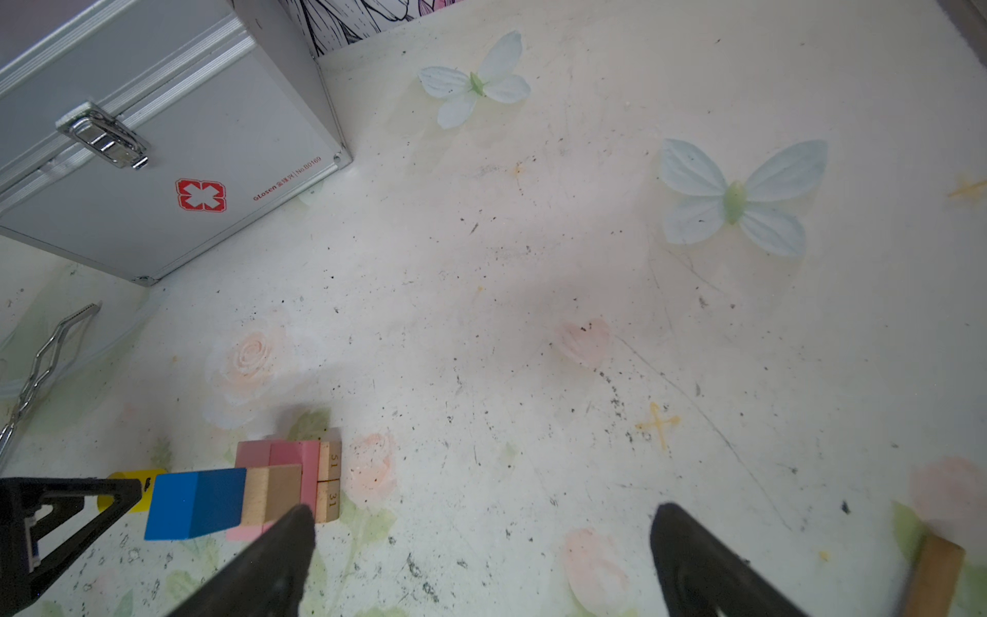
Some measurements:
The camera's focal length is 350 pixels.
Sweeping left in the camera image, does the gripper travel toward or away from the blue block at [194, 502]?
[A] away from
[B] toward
B
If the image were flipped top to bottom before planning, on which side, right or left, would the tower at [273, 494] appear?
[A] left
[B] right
A
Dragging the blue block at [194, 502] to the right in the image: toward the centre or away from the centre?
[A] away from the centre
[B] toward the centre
B
